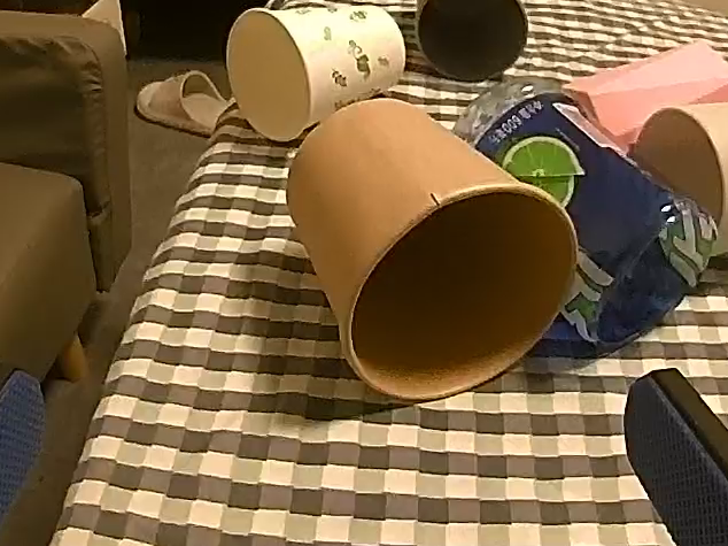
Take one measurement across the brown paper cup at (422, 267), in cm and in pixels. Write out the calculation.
True size ~ 11.2 cm
Endpoints: (289, 177), (534, 342)
Size in the image = sqrt((534 - 289)**2 + (342 - 177)**2) = 295 px
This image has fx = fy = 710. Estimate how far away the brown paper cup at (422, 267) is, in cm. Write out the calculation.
Distance from the camera = focal length * true size / size in the image = 710 * 11.2 / 295 = 27.0 cm
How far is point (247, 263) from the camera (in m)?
0.30
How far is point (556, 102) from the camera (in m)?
0.28
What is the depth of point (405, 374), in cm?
24.9
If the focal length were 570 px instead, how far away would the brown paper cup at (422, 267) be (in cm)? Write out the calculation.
Distance from the camera = focal length * true size / size in the image = 570 * 11.2 / 295 = 21.6 cm
